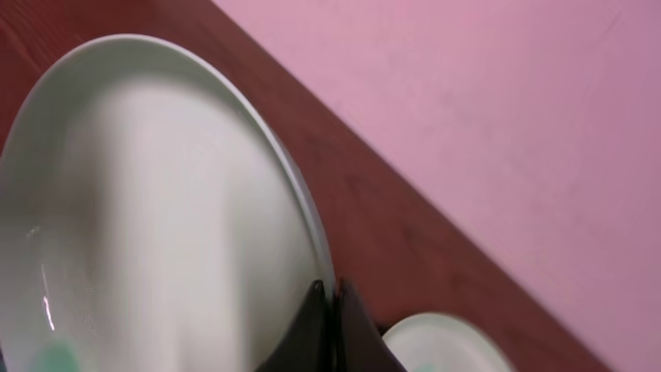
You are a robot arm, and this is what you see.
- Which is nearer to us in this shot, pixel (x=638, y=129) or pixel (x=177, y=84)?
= pixel (x=177, y=84)
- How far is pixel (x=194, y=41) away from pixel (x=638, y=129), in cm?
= 62.4
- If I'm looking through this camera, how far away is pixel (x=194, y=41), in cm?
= 55.1
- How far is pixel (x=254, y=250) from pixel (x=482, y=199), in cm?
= 47.2
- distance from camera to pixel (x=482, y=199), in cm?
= 50.3
